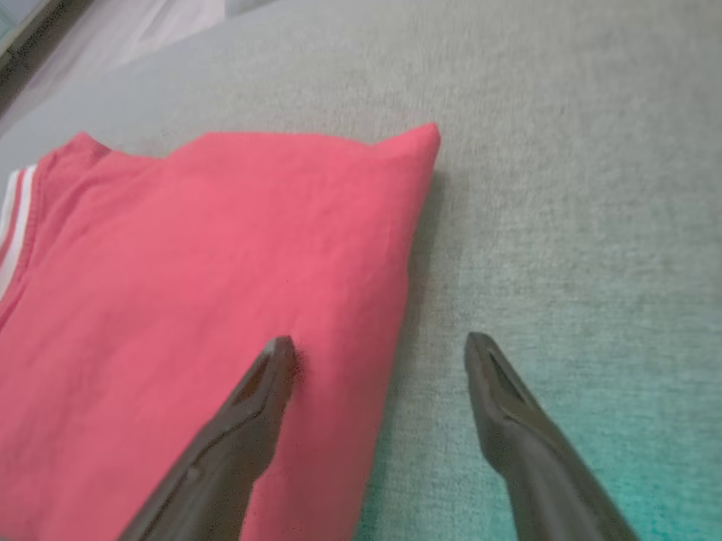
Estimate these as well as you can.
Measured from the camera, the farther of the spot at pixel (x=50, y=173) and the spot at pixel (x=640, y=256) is the spot at pixel (x=50, y=173).
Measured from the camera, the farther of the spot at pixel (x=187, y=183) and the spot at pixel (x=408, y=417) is the spot at pixel (x=187, y=183).
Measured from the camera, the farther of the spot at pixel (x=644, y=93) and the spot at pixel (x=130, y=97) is the spot at pixel (x=130, y=97).
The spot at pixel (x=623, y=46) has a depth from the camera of 14.9 centimetres.
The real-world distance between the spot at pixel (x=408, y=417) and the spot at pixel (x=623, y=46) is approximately 14.6 centimetres.
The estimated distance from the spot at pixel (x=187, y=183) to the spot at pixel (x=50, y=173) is 10.3 centimetres.
